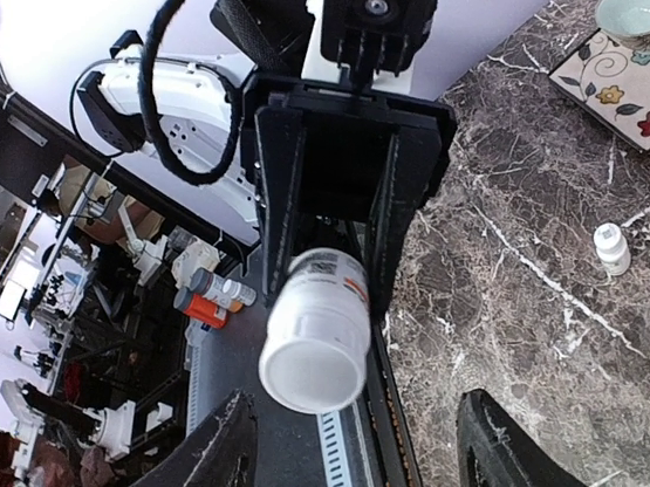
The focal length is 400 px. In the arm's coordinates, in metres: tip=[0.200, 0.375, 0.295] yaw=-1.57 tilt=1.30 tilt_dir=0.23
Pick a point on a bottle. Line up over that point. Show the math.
Bottle: pixel (613, 249)
Spot straight below the gripper: (585, 454)
Offset right in the image ≈ 0.079 m
Offset up in the image ≈ 0.149 m
Image right, in the arm's axes = (cos(yaw), sin(yaw)) = (cos(-1.57), sin(-1.57)) = (0.001, -1.000)
Image up, in the arm's axes = (-sin(yaw), cos(yaw)) = (1.000, 0.001)
Move = offset right × image right + offset up × image up = 0.079 × (0.001, -1.000) + 0.149 × (1.000, 0.001) = (0.149, -0.079) m
New position = tip + move = (0.200, 0.375) + (0.149, -0.079) = (0.349, 0.296) m
Length of the move = √(0.149² + (-0.079)²) = 0.169 m
Lined up already (within 0.02 m)? 0.169 ≥ 0.02, so no
